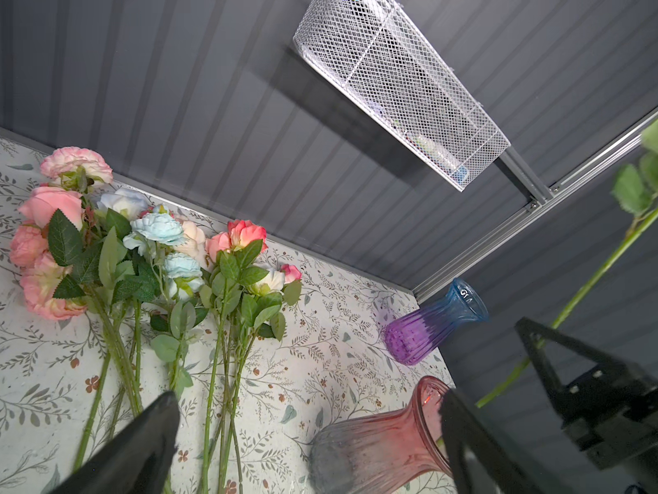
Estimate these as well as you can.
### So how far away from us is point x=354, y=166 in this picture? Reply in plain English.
Along the camera's viewing axis, point x=354, y=166 is 62.6 cm out.

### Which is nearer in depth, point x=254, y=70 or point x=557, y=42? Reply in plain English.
Of point x=254, y=70 and point x=557, y=42, the shallower in depth is point x=254, y=70.

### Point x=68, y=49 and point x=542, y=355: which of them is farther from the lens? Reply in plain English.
For point x=68, y=49 versus point x=542, y=355, the deeper object is point x=68, y=49.

